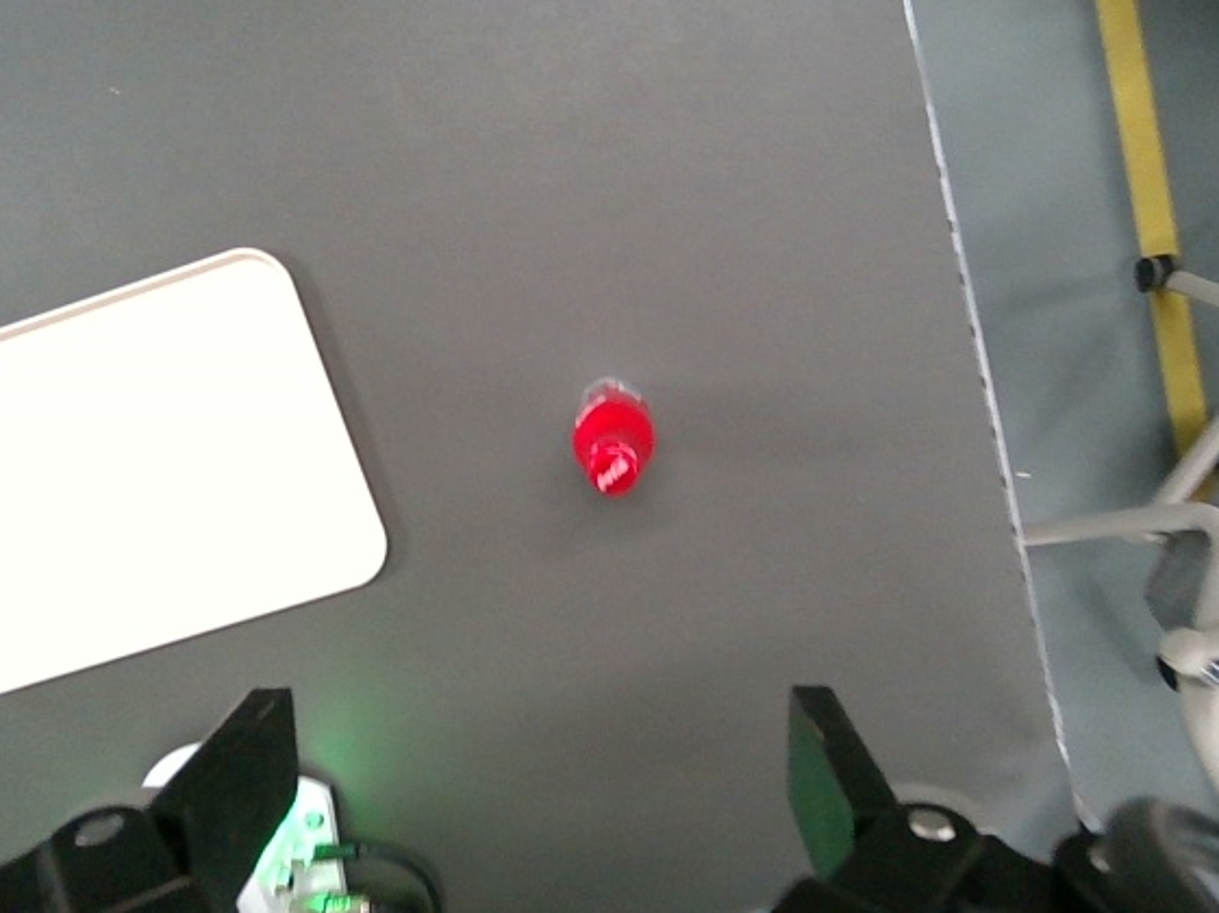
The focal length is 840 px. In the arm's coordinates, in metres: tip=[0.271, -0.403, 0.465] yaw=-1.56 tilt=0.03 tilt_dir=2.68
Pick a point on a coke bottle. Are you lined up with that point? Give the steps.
Coke bottle: pixel (611, 440)
Going straight down, the gripper lands at: (584, 386)
Gap right in the image ≈ 0.018 m
Gap up in the image ≈ -0.011 m
Image right, in the arm's axes = (cos(yaw), sin(yaw)) = (cos(-1.56), sin(-1.56)) = (0.011, -1.000)
Image up, in the arm's axes = (-sin(yaw), cos(yaw)) = (1.000, 0.011)
Move = gap right × image right + gap up × image up = 0.018 × (0.011, -1.000) + (-0.011) × (1.000, 0.011) = (-0.011, -0.018) m
Goal = tip + move = (0.271, -0.403) + (-0.011, -0.018) = (0.260, -0.421) m
Distance to move = √((-0.011)² + (-0.018)²) = 0.021 m
Lined up (within 0.02 m)? 0.021 ≥ 0.02, so no
